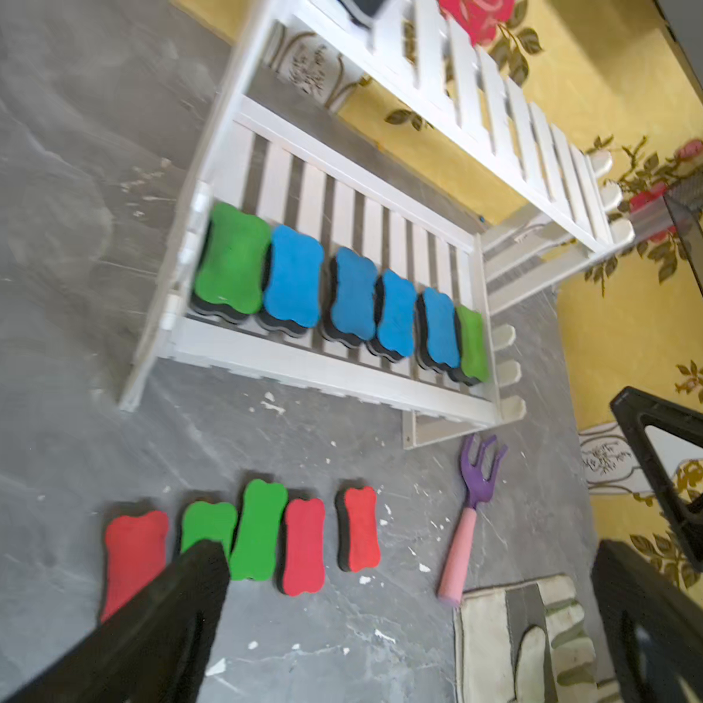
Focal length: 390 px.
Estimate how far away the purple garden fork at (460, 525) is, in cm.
48.5
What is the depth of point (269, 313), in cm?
25.2
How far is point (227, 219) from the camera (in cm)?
25.3
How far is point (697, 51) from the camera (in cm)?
40.8
